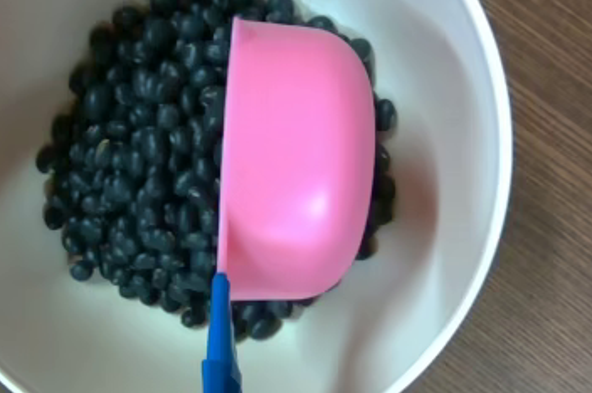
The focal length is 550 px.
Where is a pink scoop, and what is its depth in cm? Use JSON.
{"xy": [300, 125], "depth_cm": 14.1}
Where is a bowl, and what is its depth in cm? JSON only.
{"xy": [93, 355], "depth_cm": 18.9}
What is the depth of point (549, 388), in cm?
23.8
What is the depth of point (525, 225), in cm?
22.9
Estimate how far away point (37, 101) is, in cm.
19.7
